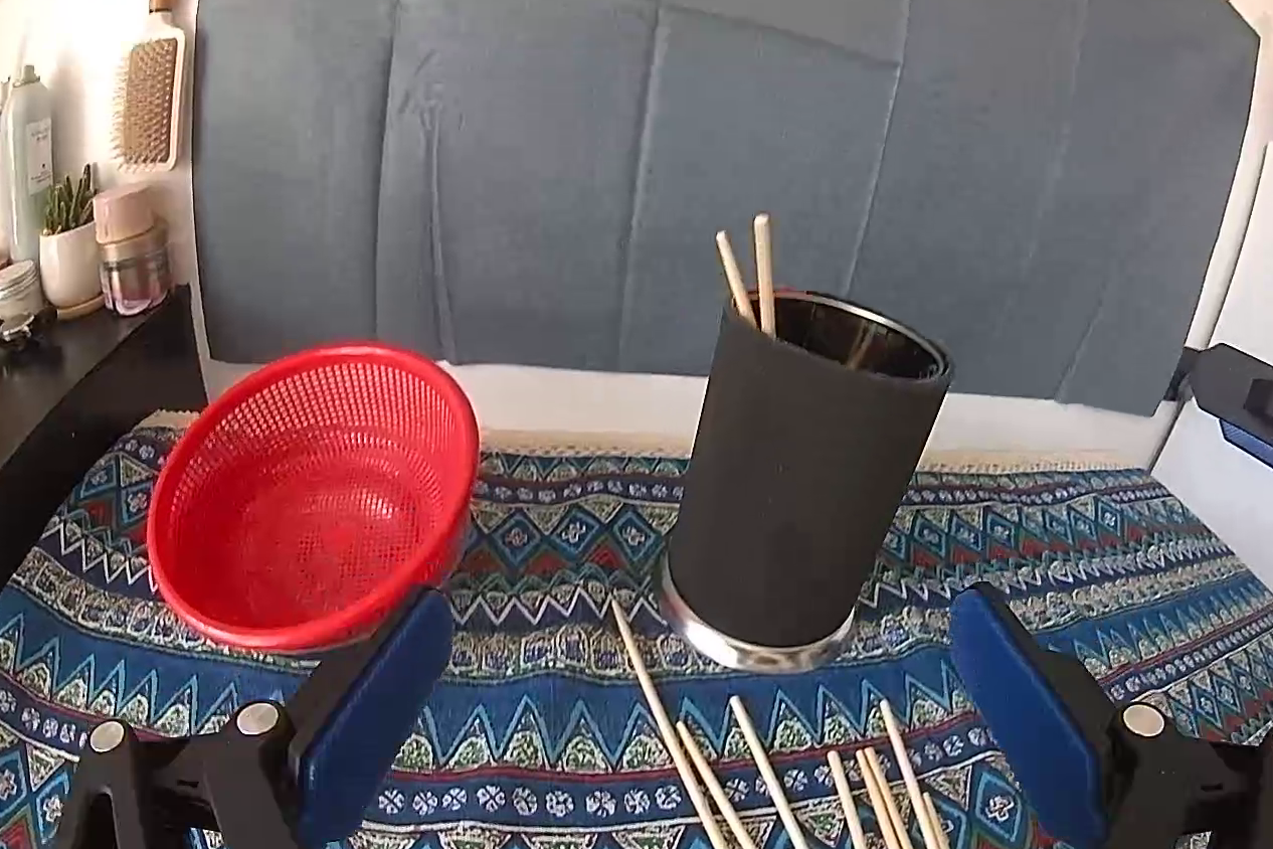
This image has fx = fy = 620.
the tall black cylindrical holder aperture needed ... 0.098 m
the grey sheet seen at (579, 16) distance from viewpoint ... 0.384 m
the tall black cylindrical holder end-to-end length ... 0.196 m
